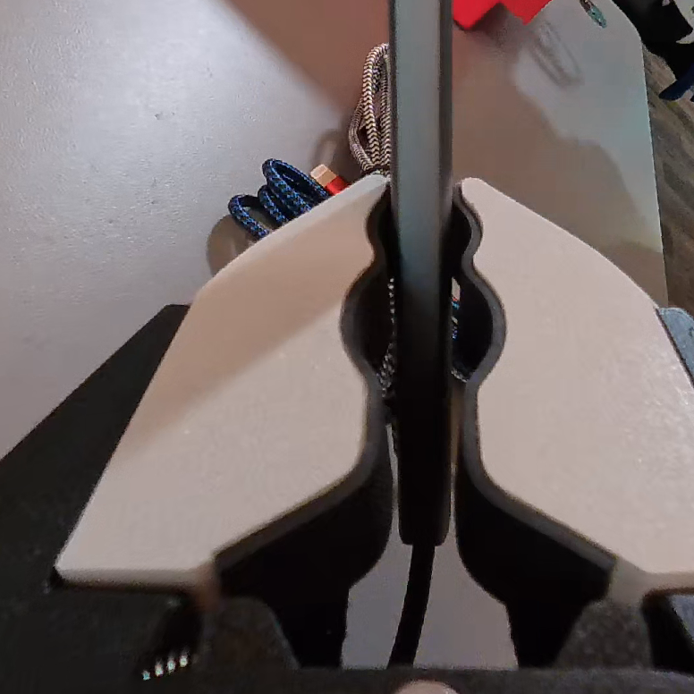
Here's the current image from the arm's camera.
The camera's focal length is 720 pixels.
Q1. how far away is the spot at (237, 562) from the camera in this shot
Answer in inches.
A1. 2.8 inches

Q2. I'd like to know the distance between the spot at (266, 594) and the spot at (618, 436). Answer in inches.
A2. 1.5 inches

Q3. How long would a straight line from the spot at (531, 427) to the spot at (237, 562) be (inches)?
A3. 1.3 inches

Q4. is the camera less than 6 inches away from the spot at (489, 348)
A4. yes

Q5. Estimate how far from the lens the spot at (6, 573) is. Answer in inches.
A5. 2.8 inches

